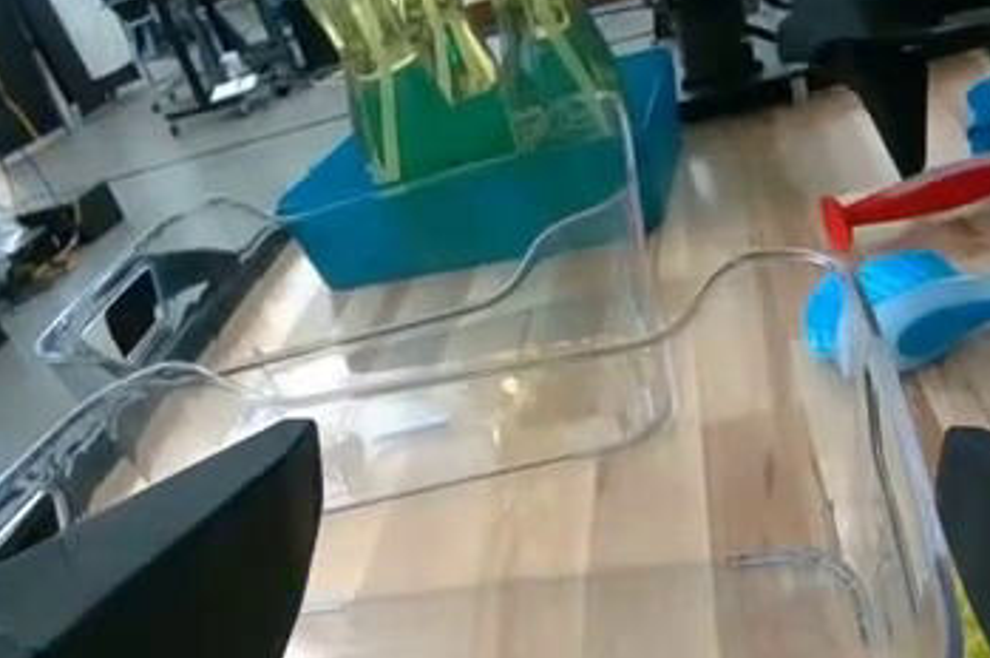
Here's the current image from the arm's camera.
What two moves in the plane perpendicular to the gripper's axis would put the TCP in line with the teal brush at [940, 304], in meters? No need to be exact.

right: 0.14 m; down: 0.07 m

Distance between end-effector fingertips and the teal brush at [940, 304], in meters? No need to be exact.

approximately 0.30 m

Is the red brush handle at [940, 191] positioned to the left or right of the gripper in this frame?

right

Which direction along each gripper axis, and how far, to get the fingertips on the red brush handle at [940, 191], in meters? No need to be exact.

right: 0.18 m; down: 0.05 m; forward: 0.37 m

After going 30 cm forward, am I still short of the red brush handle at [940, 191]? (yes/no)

yes

